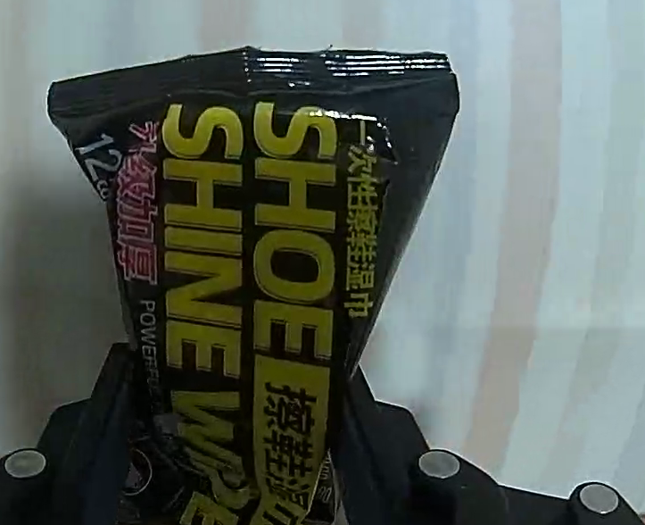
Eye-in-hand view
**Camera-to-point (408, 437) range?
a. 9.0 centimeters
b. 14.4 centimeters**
a. 9.0 centimeters

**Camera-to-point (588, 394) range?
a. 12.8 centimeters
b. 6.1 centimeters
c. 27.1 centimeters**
a. 12.8 centimeters

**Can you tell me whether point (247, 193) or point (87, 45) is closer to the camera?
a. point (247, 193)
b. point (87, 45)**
a. point (247, 193)

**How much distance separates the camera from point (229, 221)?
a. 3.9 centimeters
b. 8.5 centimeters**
b. 8.5 centimeters

